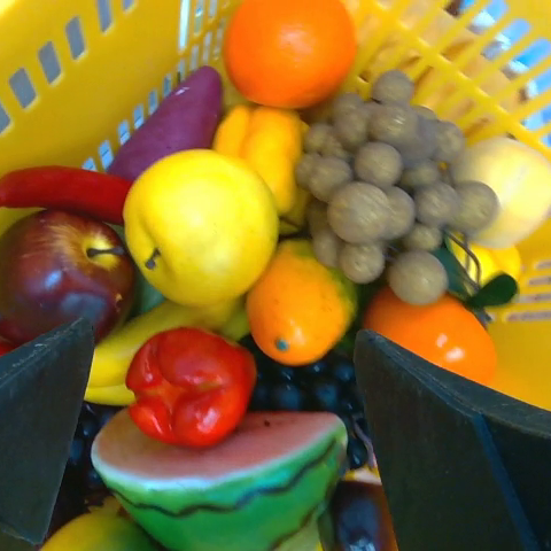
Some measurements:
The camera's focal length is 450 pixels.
| the watermelon slice left/right from fingers | Right by 4 millimeters |
| the dark red apple or the yellow lemon closer to end-of-arm tool | The yellow lemon |
| fingertip distance (the orange) | 171 millimeters |
| fingertip approach offset of the red pepper | 15 millimeters |
